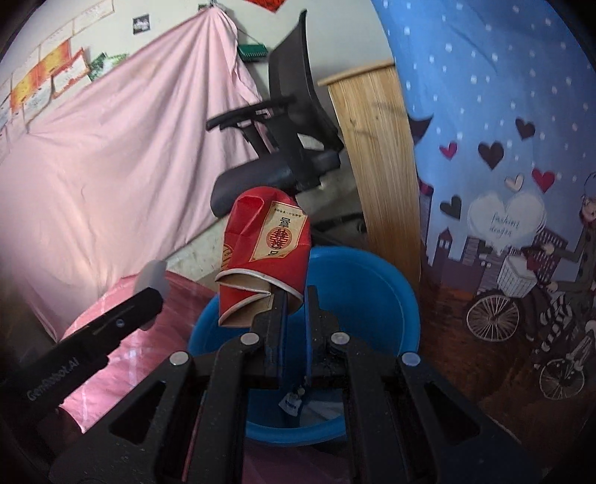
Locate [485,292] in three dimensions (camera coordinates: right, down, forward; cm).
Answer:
(23.9, 6.8, 20.5)

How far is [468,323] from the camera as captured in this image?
0.235 meters

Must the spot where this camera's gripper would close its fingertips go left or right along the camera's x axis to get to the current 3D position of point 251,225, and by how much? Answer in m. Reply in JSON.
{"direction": "left", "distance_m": 0.028}

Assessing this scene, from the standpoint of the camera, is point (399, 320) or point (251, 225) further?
point (399, 320)

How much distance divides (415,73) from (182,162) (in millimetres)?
1069

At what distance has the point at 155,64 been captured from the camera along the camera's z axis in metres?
0.730

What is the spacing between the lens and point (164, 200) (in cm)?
99.2

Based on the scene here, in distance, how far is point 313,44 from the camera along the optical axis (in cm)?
106.6

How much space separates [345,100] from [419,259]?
0.484 metres

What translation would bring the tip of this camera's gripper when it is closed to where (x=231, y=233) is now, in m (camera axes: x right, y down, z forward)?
(-0.042, -0.039, 0.018)

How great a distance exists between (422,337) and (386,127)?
1.470 feet

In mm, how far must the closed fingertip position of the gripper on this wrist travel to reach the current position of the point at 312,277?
205

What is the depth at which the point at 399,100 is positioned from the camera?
15.03 inches

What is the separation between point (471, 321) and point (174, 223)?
1186 mm

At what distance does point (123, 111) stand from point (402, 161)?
1.200 metres

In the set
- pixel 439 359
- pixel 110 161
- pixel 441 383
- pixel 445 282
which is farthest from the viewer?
pixel 110 161

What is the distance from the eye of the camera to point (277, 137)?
19.86 inches

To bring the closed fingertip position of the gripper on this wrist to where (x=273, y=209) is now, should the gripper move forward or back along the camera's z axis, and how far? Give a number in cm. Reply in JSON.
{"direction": "forward", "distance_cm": 2.3}

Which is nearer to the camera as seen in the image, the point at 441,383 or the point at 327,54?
the point at 441,383

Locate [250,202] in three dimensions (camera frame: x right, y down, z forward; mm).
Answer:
(-30, -24, 153)

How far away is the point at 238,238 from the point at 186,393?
0.103 metres

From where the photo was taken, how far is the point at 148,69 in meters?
0.725

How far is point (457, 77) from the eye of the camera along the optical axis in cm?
12.5

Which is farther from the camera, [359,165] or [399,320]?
[359,165]

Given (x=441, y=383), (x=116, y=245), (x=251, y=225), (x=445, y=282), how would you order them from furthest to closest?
(x=116, y=245) > (x=445, y=282) > (x=251, y=225) > (x=441, y=383)

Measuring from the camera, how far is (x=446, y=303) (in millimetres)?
251

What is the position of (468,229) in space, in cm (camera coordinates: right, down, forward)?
(18.7, -0.9, 19.2)
